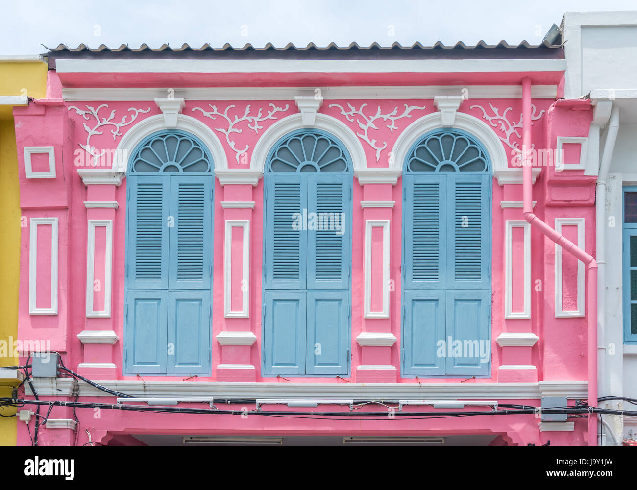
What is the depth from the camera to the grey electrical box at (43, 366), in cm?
877.3
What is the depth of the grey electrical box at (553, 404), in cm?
859.4
